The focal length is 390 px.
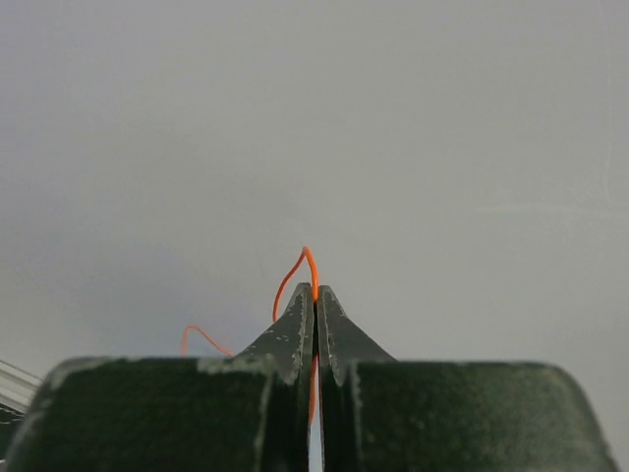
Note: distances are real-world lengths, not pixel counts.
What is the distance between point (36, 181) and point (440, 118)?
0.37 meters

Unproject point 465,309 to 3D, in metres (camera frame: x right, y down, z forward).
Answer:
(0.126, 0.059, 0.330)

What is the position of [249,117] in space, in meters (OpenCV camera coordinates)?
(-0.050, -0.089, 0.279)

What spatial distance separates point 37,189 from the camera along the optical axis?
375mm

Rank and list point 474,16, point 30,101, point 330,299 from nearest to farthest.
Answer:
point 330,299
point 474,16
point 30,101

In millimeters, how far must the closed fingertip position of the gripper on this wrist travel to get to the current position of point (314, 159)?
157

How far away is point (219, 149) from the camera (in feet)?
0.98

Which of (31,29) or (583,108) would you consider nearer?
(583,108)

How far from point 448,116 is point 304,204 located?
0.411ft

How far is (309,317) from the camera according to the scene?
0.10 metres

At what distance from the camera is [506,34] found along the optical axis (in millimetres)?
212

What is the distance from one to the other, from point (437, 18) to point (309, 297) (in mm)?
186

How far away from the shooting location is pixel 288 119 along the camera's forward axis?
272 millimetres

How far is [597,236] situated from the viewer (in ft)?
0.86

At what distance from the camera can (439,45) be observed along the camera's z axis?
8.82 inches

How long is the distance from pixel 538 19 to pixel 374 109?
0.328 ft

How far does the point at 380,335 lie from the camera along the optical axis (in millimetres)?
376

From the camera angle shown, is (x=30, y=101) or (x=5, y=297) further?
(x=5, y=297)

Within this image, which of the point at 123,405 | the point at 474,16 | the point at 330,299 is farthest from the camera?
the point at 474,16

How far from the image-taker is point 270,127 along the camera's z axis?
0.28m

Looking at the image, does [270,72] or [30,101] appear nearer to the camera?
[270,72]

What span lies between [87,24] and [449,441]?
1.113 ft

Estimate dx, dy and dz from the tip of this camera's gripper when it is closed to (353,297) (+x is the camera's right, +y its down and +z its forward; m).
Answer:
(0.034, 0.033, 0.205)

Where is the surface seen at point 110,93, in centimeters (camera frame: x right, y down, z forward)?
(-16.1, -11.4, 29.6)

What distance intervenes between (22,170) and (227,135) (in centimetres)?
22.8

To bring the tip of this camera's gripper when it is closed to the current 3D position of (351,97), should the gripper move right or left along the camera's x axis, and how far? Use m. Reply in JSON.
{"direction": "right", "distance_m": 0.023}

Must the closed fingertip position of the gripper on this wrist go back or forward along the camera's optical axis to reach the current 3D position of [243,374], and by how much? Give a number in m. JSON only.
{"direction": "back", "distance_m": 0.116}
